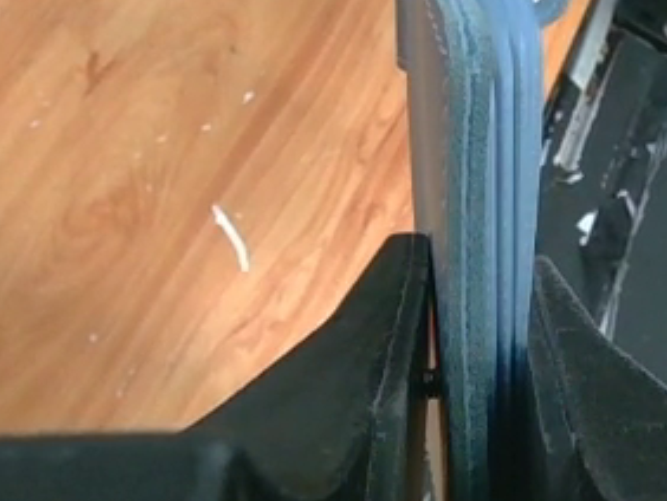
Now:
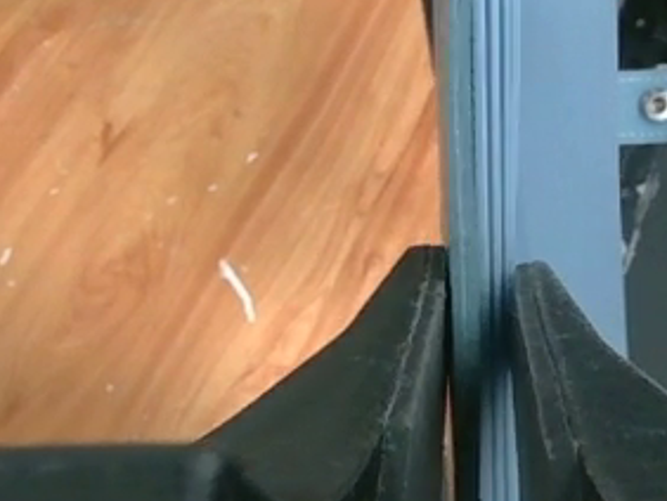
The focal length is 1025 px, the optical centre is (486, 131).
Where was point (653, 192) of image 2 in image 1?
[665, 152]
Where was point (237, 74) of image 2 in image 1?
[234, 7]
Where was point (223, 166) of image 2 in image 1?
[218, 105]
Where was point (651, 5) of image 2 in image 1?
out of view
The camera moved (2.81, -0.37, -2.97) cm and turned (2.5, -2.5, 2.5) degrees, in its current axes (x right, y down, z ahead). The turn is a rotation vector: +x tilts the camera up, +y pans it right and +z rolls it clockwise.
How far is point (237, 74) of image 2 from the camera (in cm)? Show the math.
Match in image 1: (234, 7)
Lens distortion: small
Without the rotation = (234, 7) rotated by (-2.5, 2.5, -2.5) degrees = (278, 63)
Parallax in x = 278 - 237 = 41 px
Pixels from centre = 278 - 486 = -208 px
Depth = (focal length * move right - pixels from centre * move ahead) / parallax = (1025 * 2.81 - (-208) * (-2.97)) / 41 = (2880.25 - 617.76) / 41 = 2262.49 / 41 = 55.2 cm
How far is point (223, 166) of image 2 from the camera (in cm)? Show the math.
Match in image 1: (218, 105)
Lens distortion: small
Without the rotation = (218, 105) rotated by (-2.5, 2.5, -2.5) degrees = (265, 160)
Parallax in x = 265 - 223 = 42 px
Pixels from centre = 265 - 486 = -221 px
Depth = (focal length * move right - pixels from centre * move ahead) / parallax = (1025 * 2.81 - (-221) * (-2.97)) / 42 = (2880.25 - 656.37) / 42 = 2223.88 / 42 = 52.9 cm
